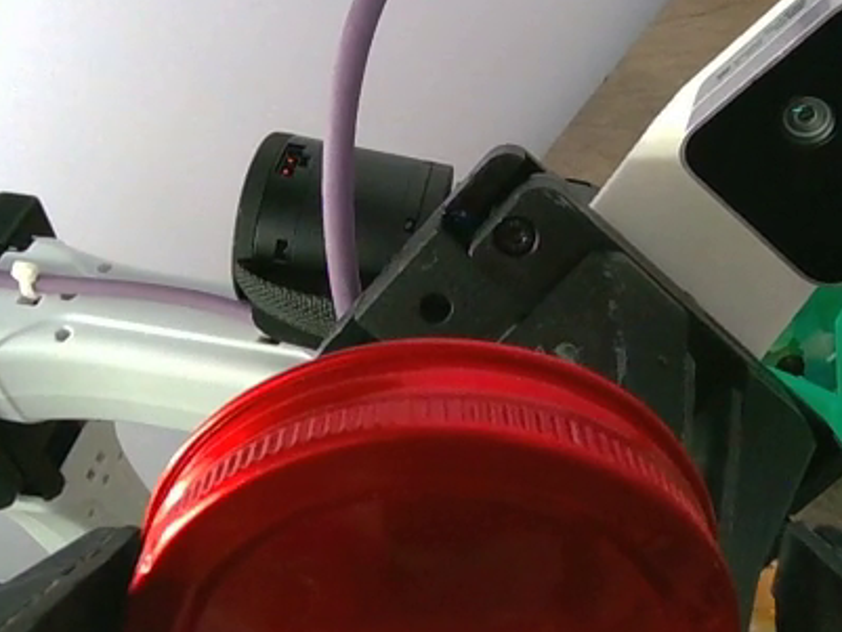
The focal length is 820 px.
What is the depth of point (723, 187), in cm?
14.3
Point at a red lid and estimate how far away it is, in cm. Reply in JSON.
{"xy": [429, 561], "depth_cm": 7.6}
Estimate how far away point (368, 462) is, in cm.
7.1
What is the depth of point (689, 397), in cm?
12.8
